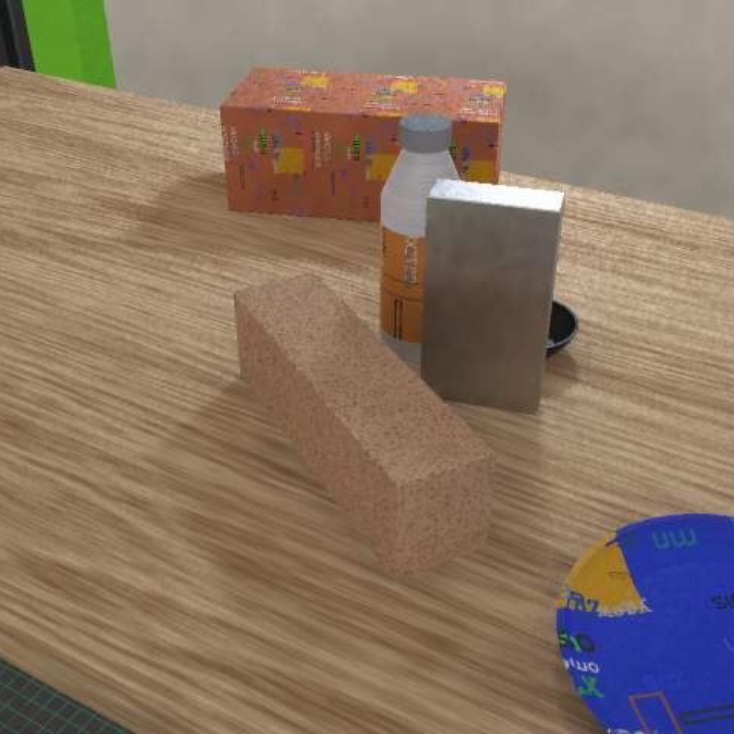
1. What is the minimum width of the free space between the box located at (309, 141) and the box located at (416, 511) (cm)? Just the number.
19.5
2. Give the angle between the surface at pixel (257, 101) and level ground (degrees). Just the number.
2
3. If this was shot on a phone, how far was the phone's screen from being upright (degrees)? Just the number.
34
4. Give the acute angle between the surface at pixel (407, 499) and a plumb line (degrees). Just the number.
0
